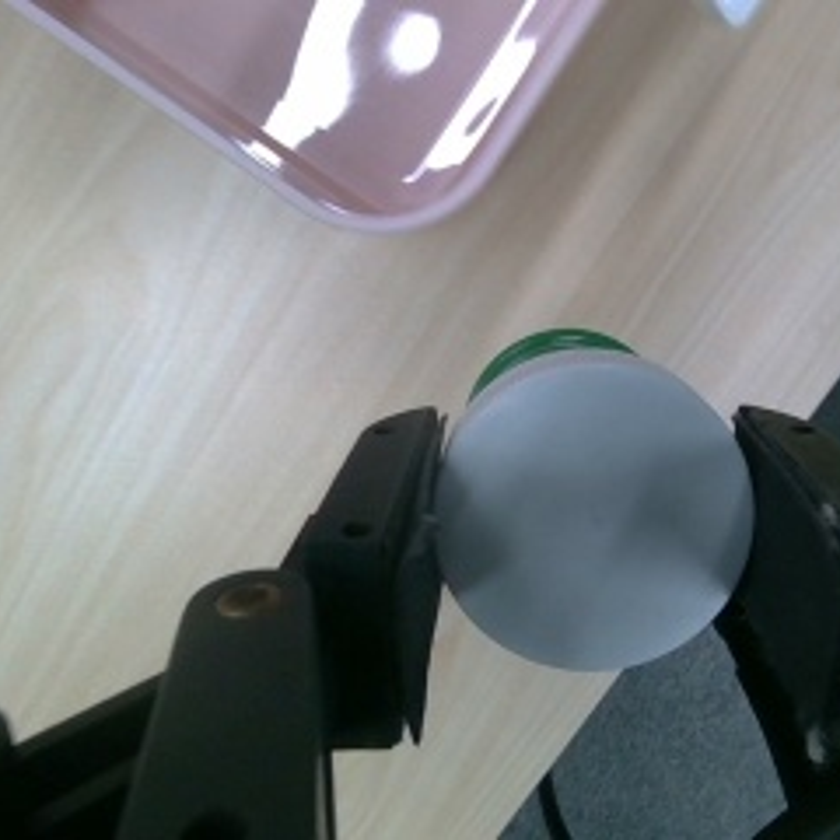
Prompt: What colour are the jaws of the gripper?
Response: The jaws of the gripper are black.

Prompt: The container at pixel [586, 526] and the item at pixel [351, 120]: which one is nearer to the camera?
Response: The container.

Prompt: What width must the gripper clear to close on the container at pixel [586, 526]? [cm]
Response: About 4.0cm.

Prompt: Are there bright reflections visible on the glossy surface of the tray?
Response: Yes, several bright reflections.

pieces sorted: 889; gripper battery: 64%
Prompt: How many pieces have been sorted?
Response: 889 pieces

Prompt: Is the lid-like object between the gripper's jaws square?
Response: No, it is round.

